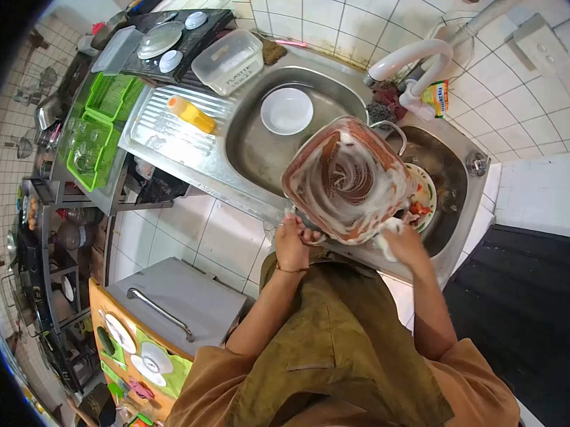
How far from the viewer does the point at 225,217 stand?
1415 mm

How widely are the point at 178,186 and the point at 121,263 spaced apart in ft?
4.46

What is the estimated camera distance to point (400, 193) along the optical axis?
466 millimetres

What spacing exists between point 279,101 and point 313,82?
0.403 feet

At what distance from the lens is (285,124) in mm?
629

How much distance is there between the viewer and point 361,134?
479 mm

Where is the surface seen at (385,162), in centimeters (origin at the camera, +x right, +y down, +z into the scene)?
(24.6, -12.8, 49.3)

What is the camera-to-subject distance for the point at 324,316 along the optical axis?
0.31 m

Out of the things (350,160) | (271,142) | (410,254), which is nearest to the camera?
(410,254)

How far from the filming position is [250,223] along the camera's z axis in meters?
1.41

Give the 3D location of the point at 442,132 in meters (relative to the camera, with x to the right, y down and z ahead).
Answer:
(0.467, -0.252, 0.506)

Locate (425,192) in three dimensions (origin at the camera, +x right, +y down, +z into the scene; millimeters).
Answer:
(414, -64, 553)

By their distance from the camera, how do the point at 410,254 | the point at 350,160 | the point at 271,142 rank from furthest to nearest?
the point at 271,142 → the point at 350,160 → the point at 410,254

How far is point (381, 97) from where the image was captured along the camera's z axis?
19.56 inches

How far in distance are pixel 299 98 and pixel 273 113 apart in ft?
0.30

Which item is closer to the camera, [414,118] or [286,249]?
[286,249]

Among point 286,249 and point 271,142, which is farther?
point 271,142

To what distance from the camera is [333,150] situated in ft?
1.72

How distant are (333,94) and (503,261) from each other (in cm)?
140.6

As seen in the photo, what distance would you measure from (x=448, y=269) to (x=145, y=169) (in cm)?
114.7

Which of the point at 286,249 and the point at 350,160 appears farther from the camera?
the point at 350,160

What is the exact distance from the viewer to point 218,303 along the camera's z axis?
108.8 cm

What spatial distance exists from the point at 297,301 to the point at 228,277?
1096 mm
